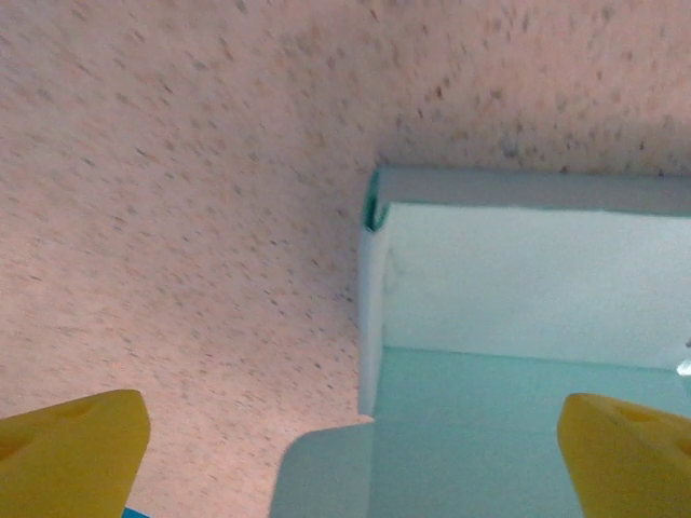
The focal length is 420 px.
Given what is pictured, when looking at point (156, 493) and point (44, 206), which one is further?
point (156, 493)

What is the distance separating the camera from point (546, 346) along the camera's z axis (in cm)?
20.5

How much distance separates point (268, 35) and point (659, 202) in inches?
5.52

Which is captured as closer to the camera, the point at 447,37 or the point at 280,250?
the point at 447,37

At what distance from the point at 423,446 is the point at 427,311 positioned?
6.0 cm

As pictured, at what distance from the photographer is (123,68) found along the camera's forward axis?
0.15 meters

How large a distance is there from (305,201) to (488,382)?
0.12 m

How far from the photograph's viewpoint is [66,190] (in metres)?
0.19

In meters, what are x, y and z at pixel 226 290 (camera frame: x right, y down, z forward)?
(-0.060, 0.016, 0.211)

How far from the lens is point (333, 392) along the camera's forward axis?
0.817ft

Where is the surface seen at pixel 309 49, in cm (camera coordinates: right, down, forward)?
(-1.2, -7.0, 14.0)

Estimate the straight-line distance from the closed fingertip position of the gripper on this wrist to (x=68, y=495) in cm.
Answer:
5.3

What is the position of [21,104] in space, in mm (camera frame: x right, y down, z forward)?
(-129, -61, 165)

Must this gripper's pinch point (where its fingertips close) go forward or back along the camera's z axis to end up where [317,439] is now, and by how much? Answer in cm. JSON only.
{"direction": "forward", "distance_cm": 7.6}

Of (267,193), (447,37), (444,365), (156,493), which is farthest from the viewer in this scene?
(156,493)

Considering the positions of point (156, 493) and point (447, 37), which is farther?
point (156, 493)

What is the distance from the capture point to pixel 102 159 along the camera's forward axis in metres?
0.17

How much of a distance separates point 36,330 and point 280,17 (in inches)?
9.32

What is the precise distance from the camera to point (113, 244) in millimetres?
202

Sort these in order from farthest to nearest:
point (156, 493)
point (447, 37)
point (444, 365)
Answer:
point (156, 493) > point (444, 365) > point (447, 37)

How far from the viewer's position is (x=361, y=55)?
139 mm

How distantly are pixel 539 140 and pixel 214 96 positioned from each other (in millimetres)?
118

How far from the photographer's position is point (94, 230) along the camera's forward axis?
0.653 ft

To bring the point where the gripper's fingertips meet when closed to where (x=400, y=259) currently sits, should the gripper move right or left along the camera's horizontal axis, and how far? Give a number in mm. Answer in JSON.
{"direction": "right", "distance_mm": 23}

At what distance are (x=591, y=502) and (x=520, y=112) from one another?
11.6cm

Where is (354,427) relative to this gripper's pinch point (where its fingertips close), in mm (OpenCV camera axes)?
(3, 38, 85)

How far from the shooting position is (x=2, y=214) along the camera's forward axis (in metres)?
0.20
